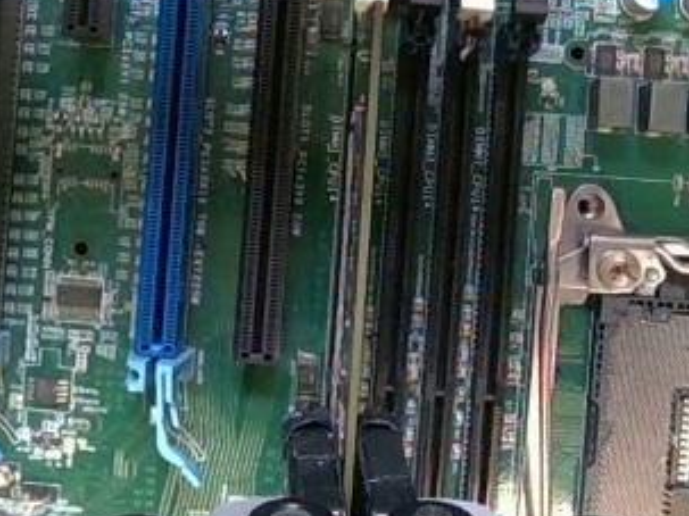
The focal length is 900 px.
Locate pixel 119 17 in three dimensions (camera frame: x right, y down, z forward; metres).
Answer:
(-0.049, -0.052, 0.187)

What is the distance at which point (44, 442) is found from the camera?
0.191 metres

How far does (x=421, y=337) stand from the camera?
0.626 ft

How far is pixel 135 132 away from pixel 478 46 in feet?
0.243

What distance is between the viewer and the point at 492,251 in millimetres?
190

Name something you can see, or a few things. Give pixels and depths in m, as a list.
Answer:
- ram [358,230]: 0.188 m

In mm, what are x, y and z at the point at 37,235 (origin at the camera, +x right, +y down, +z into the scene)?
(-66, -5, 189)

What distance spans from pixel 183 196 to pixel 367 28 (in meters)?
0.051

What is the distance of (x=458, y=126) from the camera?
0.187m

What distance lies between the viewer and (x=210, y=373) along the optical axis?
19.2 cm

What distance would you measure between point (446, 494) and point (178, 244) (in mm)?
76

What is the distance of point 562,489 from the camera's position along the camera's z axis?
7.64 inches

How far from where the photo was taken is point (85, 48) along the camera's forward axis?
0.613 feet

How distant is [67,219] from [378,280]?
68mm

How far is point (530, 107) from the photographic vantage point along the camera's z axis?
19.0 cm
